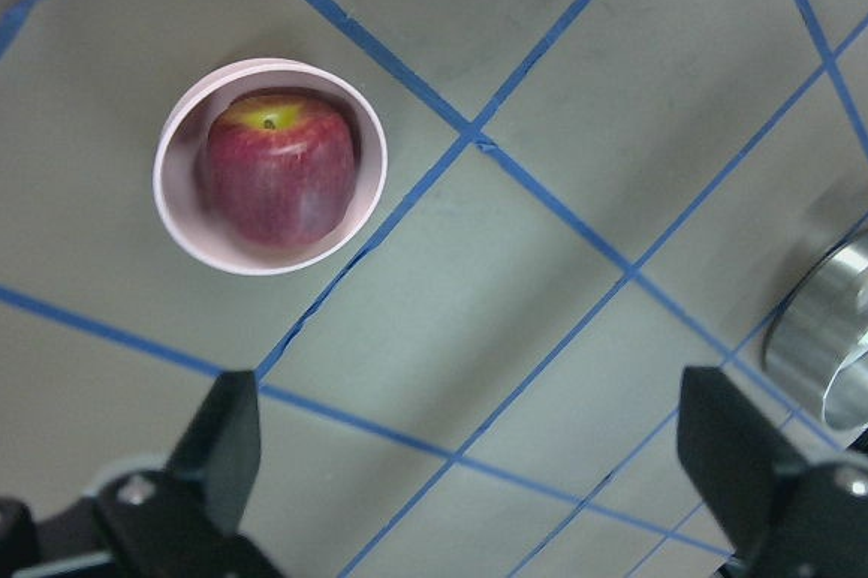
| the apple at 280,157 width (real) | 8 centimetres |
| measured depth of the apple at 280,157 | 34 centimetres |
| the bowl at 201,232 depth | 37 centimetres |
| 3D distance between the apple at 280,157 and the bowl at 201,232 | 7 centimetres |
